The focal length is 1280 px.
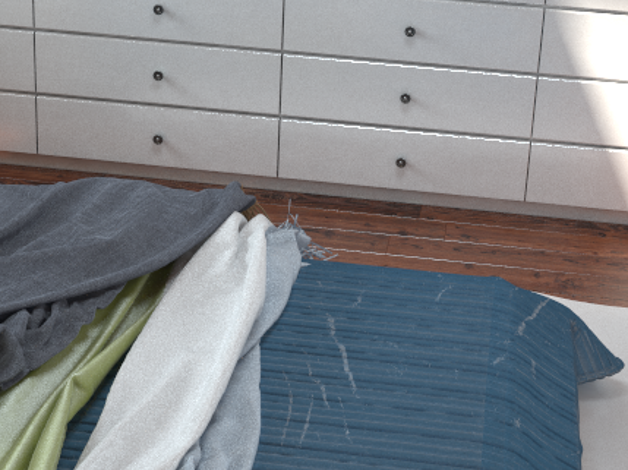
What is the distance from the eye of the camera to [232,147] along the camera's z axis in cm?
403

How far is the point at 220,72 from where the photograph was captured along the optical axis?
12.9 ft

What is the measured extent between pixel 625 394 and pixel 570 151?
1.02 metres

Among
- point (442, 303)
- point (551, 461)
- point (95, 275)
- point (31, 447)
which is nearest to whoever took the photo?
point (31, 447)

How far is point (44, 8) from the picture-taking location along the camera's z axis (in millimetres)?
3927

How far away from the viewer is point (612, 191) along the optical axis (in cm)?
389

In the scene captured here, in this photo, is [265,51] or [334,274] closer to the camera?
[334,274]

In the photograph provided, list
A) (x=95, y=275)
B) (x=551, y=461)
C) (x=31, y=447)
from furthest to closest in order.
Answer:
1. (x=95, y=275)
2. (x=551, y=461)
3. (x=31, y=447)

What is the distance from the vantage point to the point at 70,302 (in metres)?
2.54

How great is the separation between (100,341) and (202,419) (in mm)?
358

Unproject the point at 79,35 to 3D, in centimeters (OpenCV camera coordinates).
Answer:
(-72, -62, 395)

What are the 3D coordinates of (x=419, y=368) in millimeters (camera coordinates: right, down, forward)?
(211, 261, 2572)

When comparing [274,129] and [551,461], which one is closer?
[551,461]

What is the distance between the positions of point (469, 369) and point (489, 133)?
144 cm

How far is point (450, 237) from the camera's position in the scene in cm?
383

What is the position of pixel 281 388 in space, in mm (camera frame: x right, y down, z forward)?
(-59, 288, 2491)

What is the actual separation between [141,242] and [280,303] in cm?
32

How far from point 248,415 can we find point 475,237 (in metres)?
1.62

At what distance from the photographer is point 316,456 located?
7.54 feet

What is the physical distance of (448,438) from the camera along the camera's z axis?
93.0 inches

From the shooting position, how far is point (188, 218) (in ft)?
9.46

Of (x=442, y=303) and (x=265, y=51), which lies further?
(x=265, y=51)

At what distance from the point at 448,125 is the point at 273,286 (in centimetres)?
129
